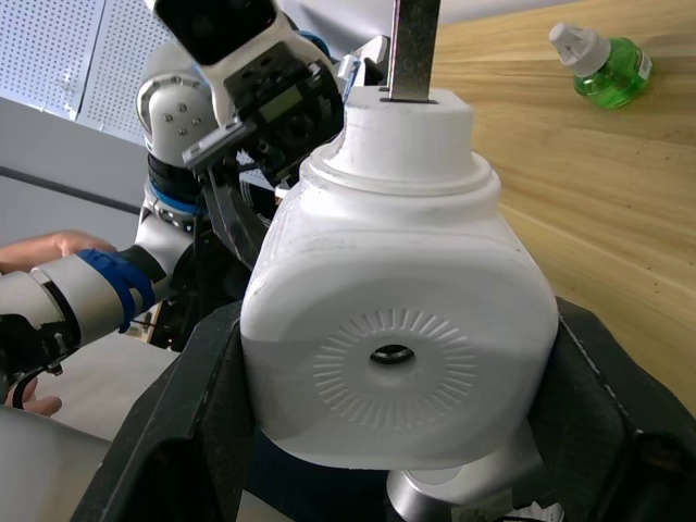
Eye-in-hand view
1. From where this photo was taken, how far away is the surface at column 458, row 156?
I'd estimate 7.0 cm.
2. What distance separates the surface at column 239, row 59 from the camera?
Estimated at 16.4 cm.
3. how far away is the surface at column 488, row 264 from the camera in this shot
It's 6.7 cm away.
